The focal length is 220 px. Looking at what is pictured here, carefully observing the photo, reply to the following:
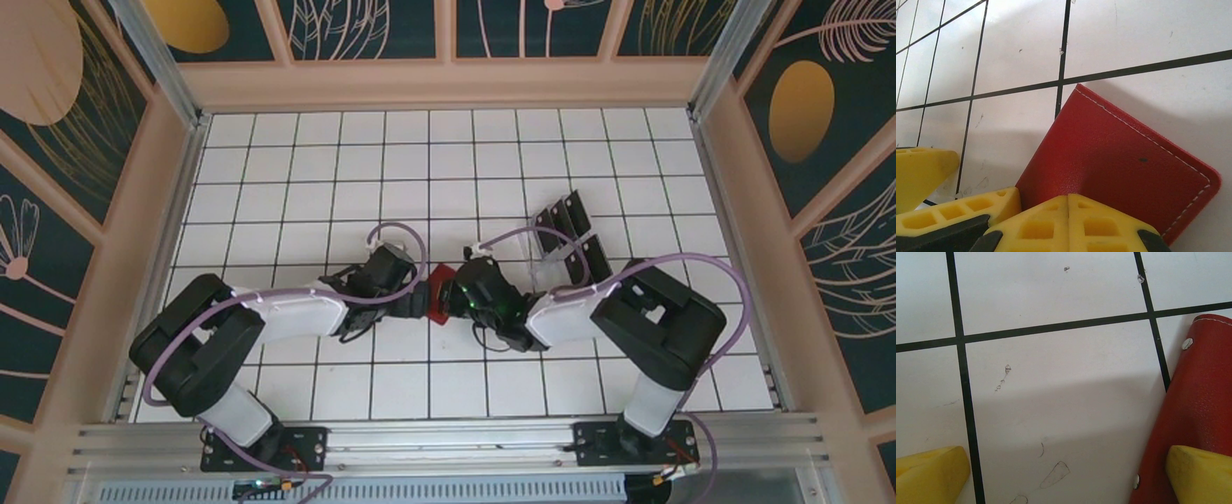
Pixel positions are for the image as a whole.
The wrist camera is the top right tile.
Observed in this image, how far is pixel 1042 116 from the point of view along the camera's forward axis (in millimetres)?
139

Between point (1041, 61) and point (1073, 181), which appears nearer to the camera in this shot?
point (1073, 181)

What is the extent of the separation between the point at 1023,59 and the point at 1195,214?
139 mm

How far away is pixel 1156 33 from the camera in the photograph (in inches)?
4.13

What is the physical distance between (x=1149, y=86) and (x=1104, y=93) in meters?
0.023

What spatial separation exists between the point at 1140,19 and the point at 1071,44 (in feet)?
0.141

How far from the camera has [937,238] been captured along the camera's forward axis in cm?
7.0

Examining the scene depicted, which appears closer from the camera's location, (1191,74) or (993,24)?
(1191,74)

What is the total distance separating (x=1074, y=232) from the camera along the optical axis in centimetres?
6.2

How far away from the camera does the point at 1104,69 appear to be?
118 mm

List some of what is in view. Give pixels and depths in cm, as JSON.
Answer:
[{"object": "card holder", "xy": [1118, 159], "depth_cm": 9.2}]

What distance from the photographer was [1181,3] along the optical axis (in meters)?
0.100

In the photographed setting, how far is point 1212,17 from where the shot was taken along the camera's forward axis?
0.301ft

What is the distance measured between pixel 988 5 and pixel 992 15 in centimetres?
1.8

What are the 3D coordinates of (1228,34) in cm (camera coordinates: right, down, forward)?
(6.6, -3.7, 8.7)

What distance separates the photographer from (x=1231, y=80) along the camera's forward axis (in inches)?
3.30

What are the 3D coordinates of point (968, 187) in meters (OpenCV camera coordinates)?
(-0.077, 0.050, 0.173)

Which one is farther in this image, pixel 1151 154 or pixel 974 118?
pixel 974 118
